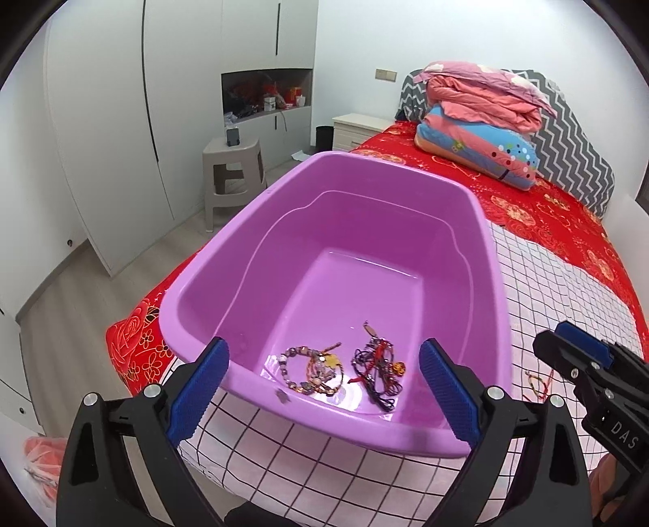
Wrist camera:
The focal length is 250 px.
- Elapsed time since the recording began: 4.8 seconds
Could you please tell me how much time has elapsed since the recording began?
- 4.8 seconds have elapsed since the recording began.
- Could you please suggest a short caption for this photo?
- Beaded jewellery in a purple tub
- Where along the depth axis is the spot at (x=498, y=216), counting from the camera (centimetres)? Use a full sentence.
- The spot at (x=498, y=216) sits 66.7 centimeters from the camera.
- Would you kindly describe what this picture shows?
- Black gripper arms with blue pads reach toward a large purple tub holding some beaded jewellery, set on a bed with red and checked covers in a white-walled bedroom.
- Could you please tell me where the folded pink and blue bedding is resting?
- On the bed
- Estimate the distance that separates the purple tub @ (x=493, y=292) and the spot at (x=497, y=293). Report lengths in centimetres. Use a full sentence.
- As the crow flies, the purple tub @ (x=493, y=292) to the spot at (x=497, y=293) is 0.4 centimeters.
